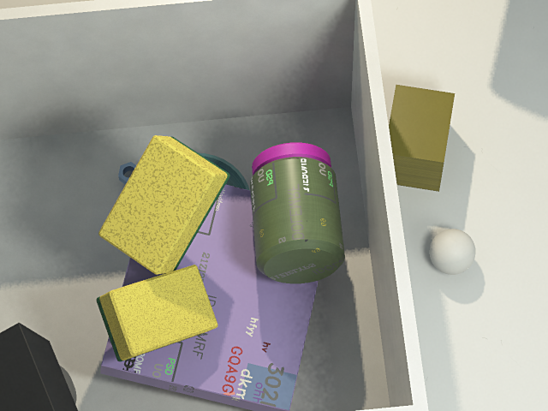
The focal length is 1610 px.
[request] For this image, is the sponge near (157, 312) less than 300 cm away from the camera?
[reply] Yep.
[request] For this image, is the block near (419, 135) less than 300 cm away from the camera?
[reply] Yep.
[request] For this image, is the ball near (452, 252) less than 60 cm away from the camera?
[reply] Nope.
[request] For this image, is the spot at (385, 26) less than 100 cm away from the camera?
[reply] Nope.
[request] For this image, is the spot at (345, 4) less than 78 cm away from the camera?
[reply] Nope.
